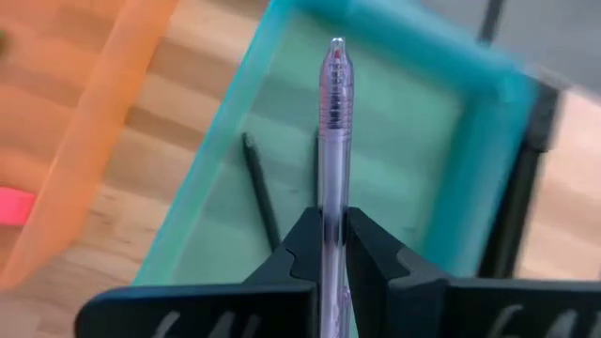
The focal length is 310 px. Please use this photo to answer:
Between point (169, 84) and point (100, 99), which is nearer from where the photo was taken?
point (100, 99)

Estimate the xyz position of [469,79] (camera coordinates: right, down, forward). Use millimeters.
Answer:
(137, -76, 255)

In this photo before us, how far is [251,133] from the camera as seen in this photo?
24.0 centimetres

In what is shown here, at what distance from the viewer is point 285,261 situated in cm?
6.8

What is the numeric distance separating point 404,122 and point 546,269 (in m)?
0.20

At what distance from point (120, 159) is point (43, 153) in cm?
5.0

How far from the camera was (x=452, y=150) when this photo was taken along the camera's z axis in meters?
0.27

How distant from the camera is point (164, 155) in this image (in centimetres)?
22.8

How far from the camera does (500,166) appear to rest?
231 millimetres

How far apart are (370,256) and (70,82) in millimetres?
251

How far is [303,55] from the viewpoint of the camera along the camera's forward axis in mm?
252

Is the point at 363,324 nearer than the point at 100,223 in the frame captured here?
Yes

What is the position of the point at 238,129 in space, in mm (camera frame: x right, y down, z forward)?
(-53, -32, 239)

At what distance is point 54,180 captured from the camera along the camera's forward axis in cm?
16.0

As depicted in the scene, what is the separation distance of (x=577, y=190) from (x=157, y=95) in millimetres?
394

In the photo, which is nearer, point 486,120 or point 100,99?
point 100,99

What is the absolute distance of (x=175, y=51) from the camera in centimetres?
23.4
